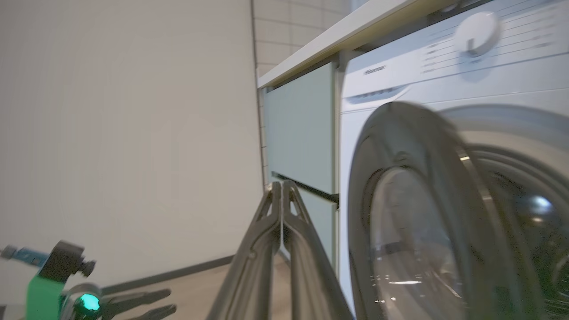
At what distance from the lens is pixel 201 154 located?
3.470 feet

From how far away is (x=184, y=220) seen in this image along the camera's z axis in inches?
42.42

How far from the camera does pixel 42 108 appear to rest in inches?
32.30

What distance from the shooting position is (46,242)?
0.86 m
